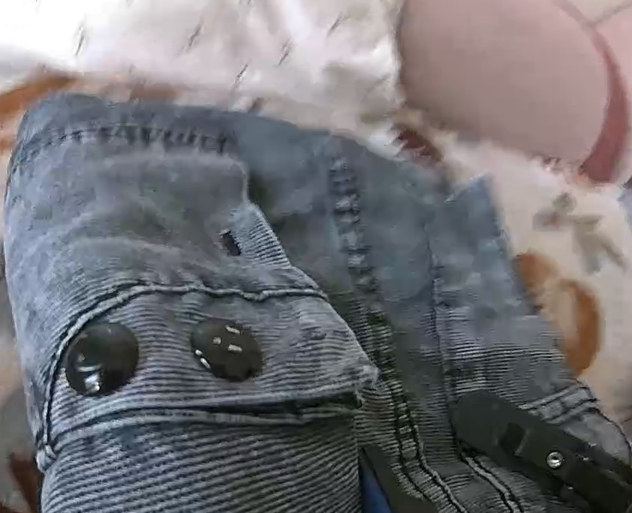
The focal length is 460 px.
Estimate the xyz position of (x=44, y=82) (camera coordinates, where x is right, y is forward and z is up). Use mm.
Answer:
(-189, 278, 137)

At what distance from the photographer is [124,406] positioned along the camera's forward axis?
0.212 ft

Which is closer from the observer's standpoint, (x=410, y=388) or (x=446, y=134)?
(x=410, y=388)

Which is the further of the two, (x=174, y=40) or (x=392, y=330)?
(x=174, y=40)

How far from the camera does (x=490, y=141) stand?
505 millimetres

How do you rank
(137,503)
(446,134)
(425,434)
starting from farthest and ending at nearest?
(446,134)
(425,434)
(137,503)

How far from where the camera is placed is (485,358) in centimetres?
14.0

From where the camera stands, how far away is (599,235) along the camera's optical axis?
0.450m

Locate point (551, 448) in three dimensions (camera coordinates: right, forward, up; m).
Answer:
(0.069, 0.110, -0.050)

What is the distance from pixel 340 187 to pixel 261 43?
0.207 metres

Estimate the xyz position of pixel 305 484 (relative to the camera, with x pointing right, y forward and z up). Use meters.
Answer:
(-0.001, 0.071, -0.038)

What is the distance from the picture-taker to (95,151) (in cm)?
11.9

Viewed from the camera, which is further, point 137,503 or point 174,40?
point 174,40

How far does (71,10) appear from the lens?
0.255 metres

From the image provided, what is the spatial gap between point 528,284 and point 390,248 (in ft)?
0.669

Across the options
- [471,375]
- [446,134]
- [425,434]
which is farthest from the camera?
[446,134]

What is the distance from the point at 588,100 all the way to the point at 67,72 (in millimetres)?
594

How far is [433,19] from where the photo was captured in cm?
42.1

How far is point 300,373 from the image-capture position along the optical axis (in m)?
0.083

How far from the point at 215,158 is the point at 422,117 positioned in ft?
1.207

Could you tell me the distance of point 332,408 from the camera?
85mm

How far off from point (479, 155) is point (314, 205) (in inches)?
13.85

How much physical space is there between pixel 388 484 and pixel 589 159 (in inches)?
25.03
